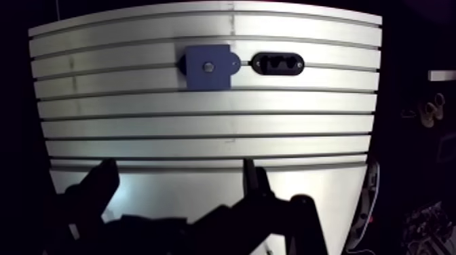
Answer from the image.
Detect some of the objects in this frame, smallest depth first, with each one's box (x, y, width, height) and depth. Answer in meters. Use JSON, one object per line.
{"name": "blue square block", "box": [185, 45, 56, 46], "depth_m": 0.424}
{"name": "beige shoe", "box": [434, 93, 11, 27], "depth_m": 1.379}
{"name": "beige shoe", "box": [419, 102, 18, 26], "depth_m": 1.435}

